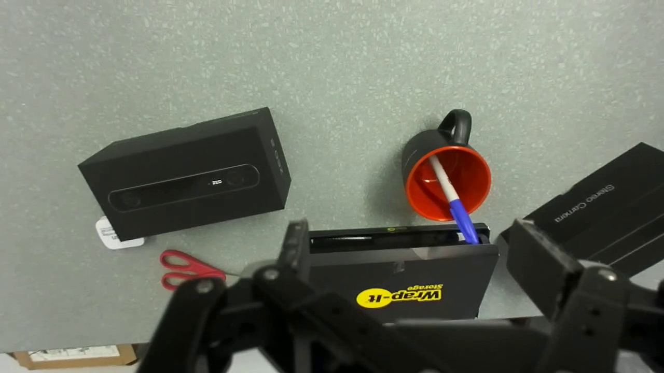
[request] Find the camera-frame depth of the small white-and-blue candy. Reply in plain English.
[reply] This image doesn't seem to have a small white-and-blue candy in it.
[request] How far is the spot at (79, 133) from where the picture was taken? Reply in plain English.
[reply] 46.7 cm.
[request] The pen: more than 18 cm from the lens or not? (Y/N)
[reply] Y
